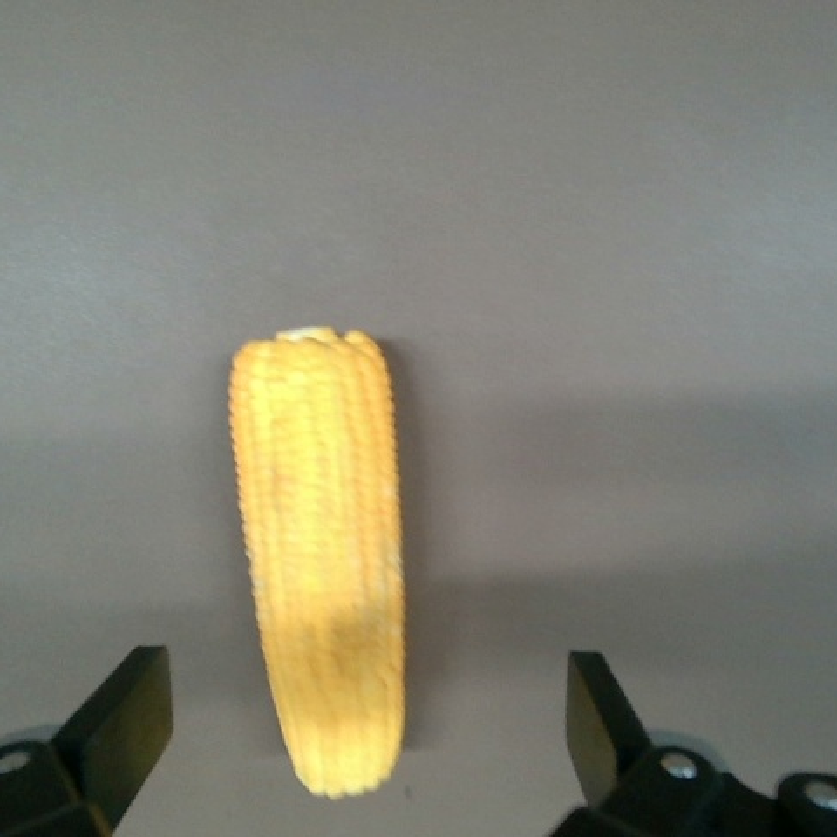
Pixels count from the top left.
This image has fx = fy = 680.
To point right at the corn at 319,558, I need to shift 2 cm left and 1 cm up.
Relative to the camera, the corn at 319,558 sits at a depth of 20 cm.
